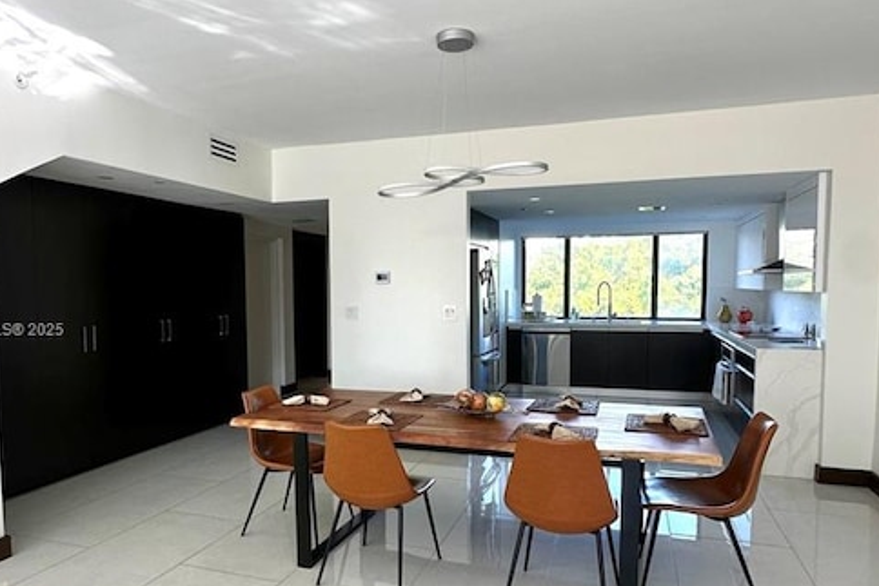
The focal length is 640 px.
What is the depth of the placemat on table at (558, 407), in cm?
335.5
